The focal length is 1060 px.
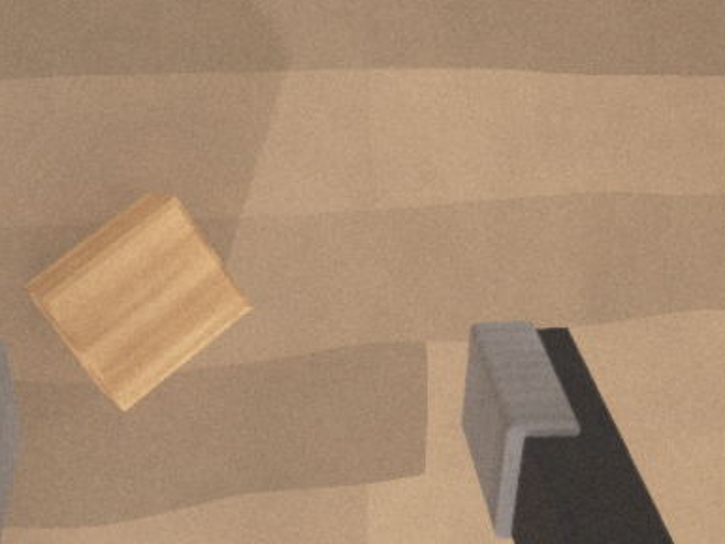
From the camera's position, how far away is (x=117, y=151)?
0.793 feet

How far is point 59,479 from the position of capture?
243 millimetres

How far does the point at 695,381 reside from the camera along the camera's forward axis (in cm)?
32.5

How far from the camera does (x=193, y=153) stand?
250 millimetres

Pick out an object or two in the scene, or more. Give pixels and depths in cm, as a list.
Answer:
- block (140, 298): 22.1 cm

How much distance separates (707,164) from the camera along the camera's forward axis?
1.049ft

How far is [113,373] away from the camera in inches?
8.67
